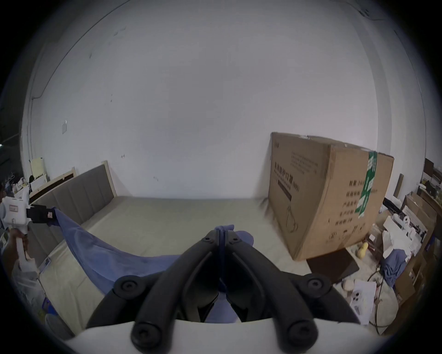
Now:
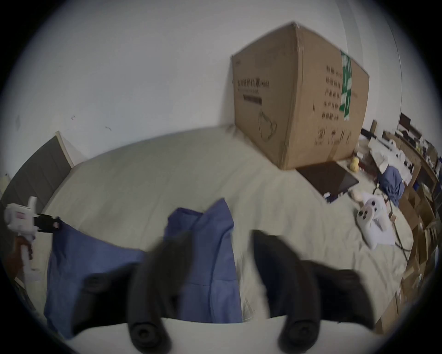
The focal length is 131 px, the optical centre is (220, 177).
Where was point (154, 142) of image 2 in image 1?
[196, 205]
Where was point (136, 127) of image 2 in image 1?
[181, 185]
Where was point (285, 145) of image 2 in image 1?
[300, 245]
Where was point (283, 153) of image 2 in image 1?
[297, 249]
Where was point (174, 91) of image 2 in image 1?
[219, 163]
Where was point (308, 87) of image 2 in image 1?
[327, 208]
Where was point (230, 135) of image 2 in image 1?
[262, 213]
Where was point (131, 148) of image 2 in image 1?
[175, 205]
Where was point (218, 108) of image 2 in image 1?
[255, 182]
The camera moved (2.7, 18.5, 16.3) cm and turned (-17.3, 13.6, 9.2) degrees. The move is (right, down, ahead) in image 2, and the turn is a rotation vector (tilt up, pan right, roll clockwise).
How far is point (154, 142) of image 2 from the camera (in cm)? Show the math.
Match in image 1: (196, 205)
Lens distortion: too large to triangulate
Depth ≈ 71.6 cm
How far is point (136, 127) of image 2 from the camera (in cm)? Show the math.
Match in image 1: (181, 185)
Lens distortion: too large to triangulate
Depth ≈ 74.8 cm
